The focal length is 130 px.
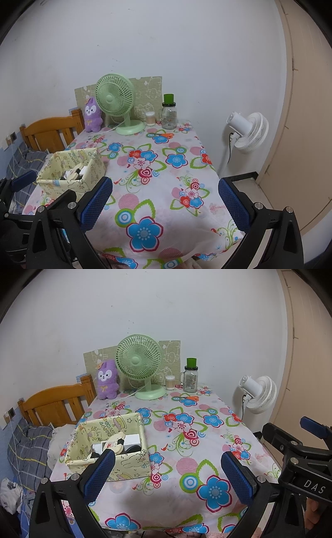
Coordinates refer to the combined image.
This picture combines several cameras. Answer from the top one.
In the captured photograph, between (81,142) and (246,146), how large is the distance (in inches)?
36.50

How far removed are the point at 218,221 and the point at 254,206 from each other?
0.25 metres

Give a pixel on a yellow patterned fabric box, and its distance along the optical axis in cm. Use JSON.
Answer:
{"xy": [91, 165], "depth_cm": 30.5}

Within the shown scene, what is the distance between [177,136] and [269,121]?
89.4cm

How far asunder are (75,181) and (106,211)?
0.11 metres

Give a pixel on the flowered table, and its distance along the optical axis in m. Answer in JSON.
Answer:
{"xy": [158, 186], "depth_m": 0.358}

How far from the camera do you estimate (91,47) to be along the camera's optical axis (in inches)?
20.57

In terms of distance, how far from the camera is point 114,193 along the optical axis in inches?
13.06

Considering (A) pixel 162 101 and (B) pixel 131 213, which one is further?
(A) pixel 162 101

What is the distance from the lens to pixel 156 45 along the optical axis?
1.879ft

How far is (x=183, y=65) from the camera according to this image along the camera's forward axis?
64.2 cm

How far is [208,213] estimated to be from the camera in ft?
0.89

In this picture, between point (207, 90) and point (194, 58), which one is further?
point (207, 90)

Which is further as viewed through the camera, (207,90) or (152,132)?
(207,90)

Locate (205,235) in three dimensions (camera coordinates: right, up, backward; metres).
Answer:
(0.090, -0.209, -0.219)

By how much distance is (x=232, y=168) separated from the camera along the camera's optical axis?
3.568ft

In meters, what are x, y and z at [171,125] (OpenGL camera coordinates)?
(0.034, 0.088, -0.673)

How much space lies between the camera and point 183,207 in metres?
0.29

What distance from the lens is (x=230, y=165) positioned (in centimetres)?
106.0
